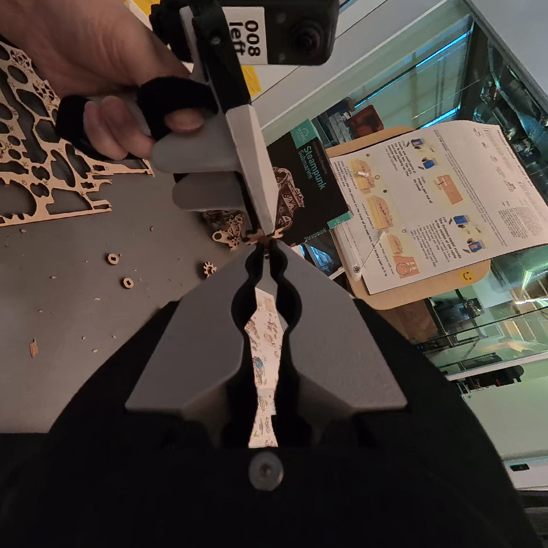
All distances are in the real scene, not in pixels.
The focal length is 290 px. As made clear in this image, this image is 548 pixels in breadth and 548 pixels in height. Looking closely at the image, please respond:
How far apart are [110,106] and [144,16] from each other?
386mm

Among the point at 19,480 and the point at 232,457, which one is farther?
the point at 19,480

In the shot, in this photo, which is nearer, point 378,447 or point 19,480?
point 378,447

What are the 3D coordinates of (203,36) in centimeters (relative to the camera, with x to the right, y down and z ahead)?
(-3.5, -11.7, 14.1)

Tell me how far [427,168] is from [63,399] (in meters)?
0.621

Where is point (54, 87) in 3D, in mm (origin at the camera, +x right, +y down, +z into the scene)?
(-135, -115, 175)

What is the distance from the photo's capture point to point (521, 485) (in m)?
3.061

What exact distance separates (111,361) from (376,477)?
6.6cm

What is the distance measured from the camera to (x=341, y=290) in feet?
0.329

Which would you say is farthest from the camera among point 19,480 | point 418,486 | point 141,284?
point 141,284

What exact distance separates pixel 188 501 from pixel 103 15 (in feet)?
0.692

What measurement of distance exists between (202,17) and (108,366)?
0.169 m

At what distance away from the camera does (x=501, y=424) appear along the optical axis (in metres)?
3.496

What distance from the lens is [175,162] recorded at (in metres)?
0.148

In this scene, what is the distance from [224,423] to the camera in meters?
0.075

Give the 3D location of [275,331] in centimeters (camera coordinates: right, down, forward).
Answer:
(0.2, 8.9, 45.1)

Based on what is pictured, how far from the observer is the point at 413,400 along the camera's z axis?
66 mm

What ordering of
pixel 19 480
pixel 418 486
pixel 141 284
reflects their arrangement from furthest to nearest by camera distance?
pixel 141 284 → pixel 19 480 → pixel 418 486

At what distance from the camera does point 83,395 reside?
6.7 cm

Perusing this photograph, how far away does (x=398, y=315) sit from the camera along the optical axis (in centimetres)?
266.6

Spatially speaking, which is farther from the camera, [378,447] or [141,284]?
[141,284]

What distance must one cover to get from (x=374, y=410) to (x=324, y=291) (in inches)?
1.68

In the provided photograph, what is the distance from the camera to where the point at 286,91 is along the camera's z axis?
327.5cm
